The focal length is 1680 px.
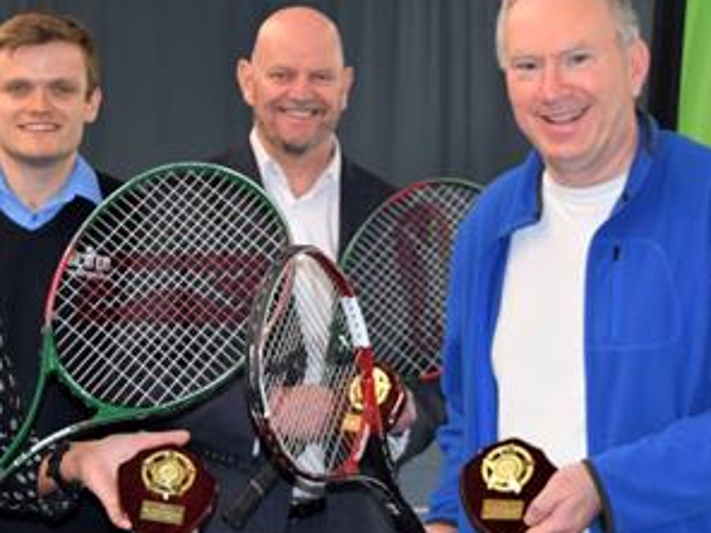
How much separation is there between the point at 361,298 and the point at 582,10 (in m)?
1.31

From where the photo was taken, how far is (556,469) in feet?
8.00

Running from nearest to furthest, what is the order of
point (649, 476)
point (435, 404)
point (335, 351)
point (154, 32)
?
point (649, 476), point (335, 351), point (435, 404), point (154, 32)

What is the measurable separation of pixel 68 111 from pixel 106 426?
2.63ft

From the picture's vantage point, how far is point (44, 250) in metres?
3.66

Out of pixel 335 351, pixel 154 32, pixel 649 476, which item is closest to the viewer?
pixel 649 476

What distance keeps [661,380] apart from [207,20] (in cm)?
1451

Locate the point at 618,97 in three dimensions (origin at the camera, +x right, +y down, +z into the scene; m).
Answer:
(0.39, -0.25, 2.53)

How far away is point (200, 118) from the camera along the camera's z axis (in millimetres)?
16841

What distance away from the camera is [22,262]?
364 cm

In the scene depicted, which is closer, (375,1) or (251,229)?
(251,229)

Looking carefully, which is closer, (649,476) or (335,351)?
(649,476)

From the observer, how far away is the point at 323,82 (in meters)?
3.96

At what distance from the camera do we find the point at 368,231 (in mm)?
3773

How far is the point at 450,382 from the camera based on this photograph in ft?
9.37

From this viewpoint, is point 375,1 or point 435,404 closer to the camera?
point 435,404

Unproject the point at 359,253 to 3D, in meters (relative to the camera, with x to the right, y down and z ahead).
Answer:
(0.01, -0.03, 3.75)

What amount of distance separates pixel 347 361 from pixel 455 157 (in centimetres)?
1437

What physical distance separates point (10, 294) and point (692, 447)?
1.72m

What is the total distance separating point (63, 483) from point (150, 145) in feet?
46.3

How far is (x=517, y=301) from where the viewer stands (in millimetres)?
2621

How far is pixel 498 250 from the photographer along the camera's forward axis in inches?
104

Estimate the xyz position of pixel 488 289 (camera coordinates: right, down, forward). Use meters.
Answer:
(0.21, 0.03, 2.65)
